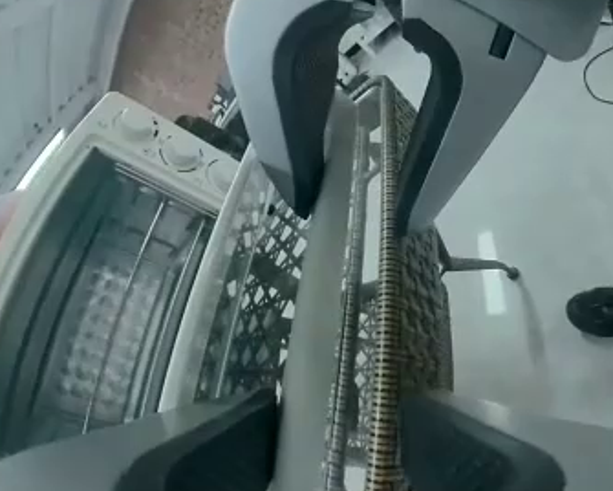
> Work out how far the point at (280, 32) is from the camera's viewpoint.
About 0.076 meters.
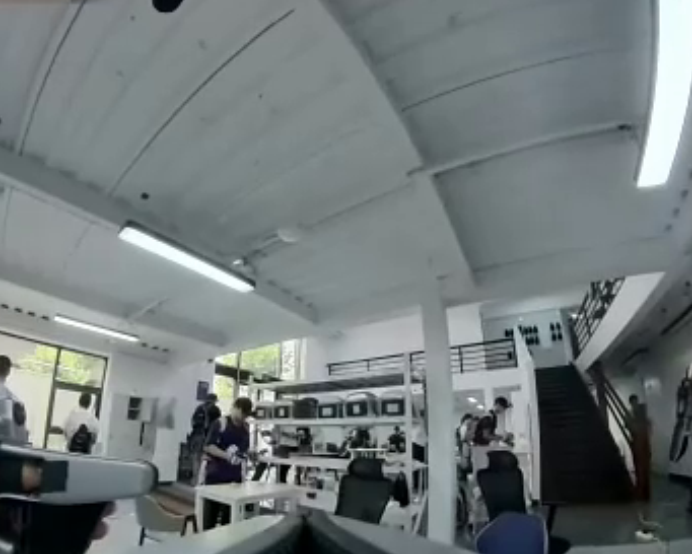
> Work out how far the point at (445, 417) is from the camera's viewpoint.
About 2.602 meters.
